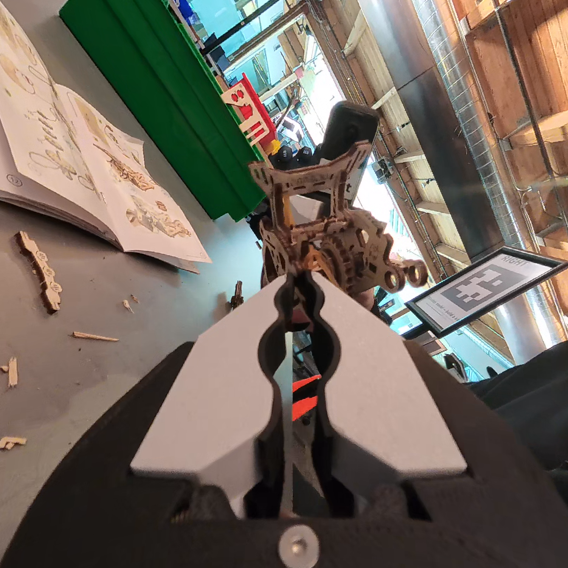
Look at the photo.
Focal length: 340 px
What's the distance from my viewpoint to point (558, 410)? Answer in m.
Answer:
0.28 m
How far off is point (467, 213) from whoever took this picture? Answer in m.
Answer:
4.28 m
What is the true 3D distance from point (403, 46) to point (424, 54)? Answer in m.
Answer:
0.24 m
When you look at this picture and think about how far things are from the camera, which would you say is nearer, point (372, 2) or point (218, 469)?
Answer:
point (218, 469)
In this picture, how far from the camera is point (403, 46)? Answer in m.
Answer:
3.85 m
